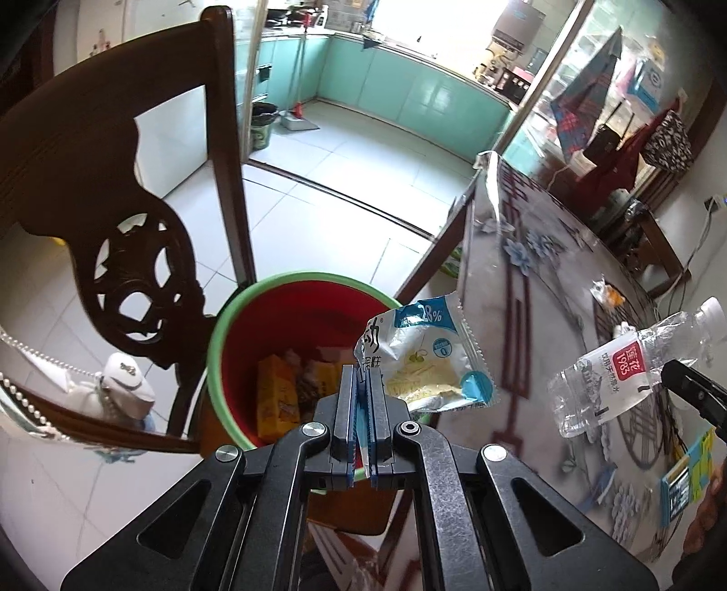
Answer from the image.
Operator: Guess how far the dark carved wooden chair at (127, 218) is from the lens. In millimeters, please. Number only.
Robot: 189
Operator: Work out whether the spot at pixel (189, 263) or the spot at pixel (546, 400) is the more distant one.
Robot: spot at pixel (189, 263)
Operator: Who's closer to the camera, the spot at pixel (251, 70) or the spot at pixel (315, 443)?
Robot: spot at pixel (315, 443)
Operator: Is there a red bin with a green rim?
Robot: Yes, there is a red container with a green rim.
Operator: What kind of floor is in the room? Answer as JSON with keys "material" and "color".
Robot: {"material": "tile", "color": "white"}
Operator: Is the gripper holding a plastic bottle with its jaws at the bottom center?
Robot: No, those jaws are holding a shiny plastic packet.
